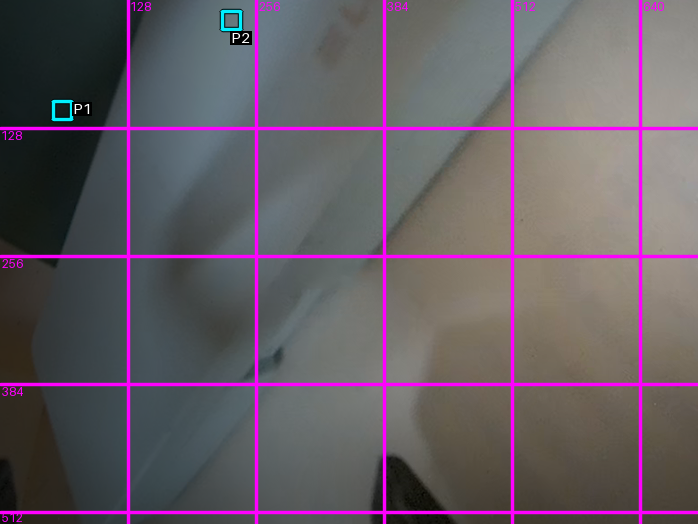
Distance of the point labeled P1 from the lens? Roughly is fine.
About 15 centimeters.
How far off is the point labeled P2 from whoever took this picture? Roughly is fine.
The point labeled P2 sits about 11 centimeters away.
